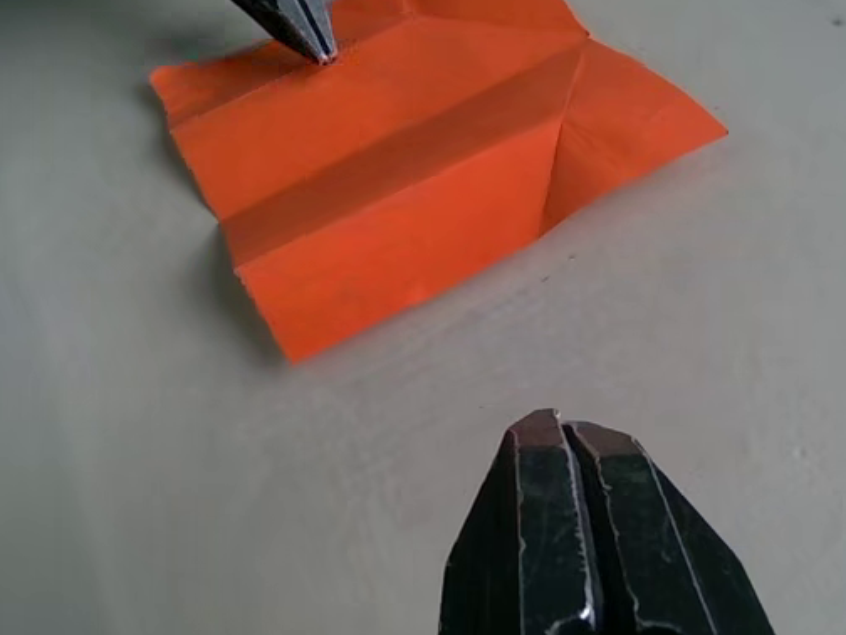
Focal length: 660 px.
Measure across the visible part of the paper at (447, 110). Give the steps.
Real size ≈ 13.6 cm
Edges: (221, 218), (595, 40)
Size in the image = √((595 - 221)² + (218 - 40)²) = 414 px
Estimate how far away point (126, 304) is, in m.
0.20
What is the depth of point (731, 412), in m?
0.17
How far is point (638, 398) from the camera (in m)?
0.17
